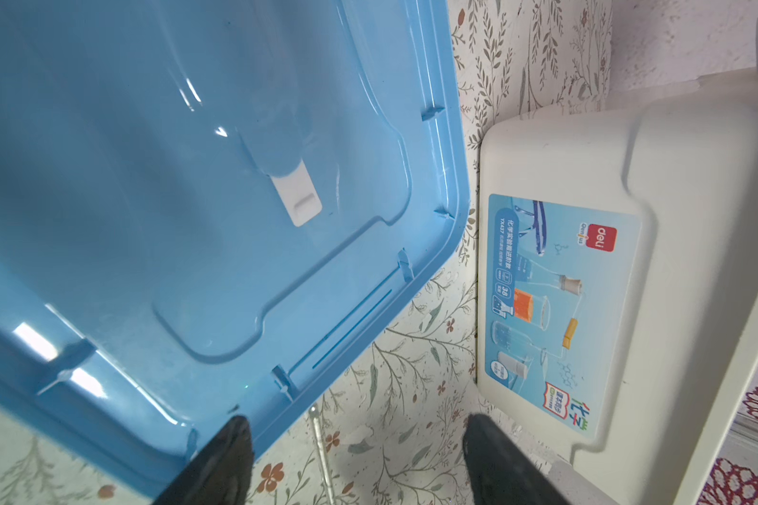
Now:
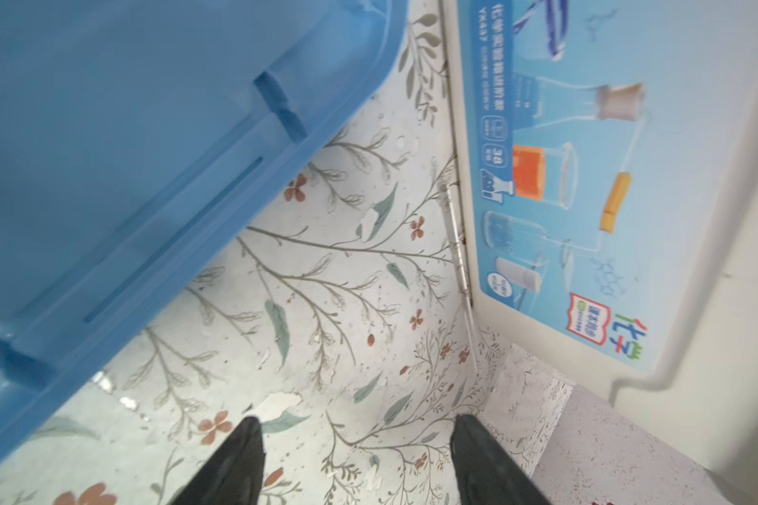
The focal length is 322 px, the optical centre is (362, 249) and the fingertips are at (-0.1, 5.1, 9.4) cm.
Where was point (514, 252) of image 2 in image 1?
[511, 349]
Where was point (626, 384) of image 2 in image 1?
[580, 448]
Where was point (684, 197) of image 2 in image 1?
[602, 338]
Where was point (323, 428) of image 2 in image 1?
[379, 458]
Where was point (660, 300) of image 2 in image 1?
[595, 392]
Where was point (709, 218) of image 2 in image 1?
[613, 351]
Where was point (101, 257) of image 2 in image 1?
[326, 337]
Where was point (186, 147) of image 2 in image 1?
[366, 286]
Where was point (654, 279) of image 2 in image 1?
[591, 379]
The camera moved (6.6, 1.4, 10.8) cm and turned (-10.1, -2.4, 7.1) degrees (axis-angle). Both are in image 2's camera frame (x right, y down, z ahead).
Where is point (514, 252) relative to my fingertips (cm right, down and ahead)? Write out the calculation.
Match in image 1: (511, 349)
Lens distortion: small, but non-square pixels can throw off triangulation
Depth ≈ 18.9 cm
Right of the camera = (x - centre x) · depth / focal length = (514 - 362) · 18.9 / 322 = 8.9 cm
Down from the camera = (y - centre y) · depth / focal length = (252 - 249) · 18.9 / 322 = 0.2 cm
From the fingertips = (right, down, depth) - fingertips = (8.9, 0.2, 18.9) - (-0.1, 5.1, 9.4) = (9.0, -4.9, 9.5) cm
Between the fingers? no
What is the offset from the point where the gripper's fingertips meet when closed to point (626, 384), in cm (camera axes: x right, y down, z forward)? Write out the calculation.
Match in image 1: (580, 448)
Lens distortion: small, but non-square pixels can throw off triangulation
Depth ≈ 17.1 cm
Right of the camera ≈ 14.1 cm
Down from the camera ≈ 6.8 cm
From the fingertips = (right, down, depth) - fingertips = (14.1, 6.8, 17.1) - (-0.1, 5.1, 9.4) = (14.2, 1.7, 7.7) cm
Between the fingers? no
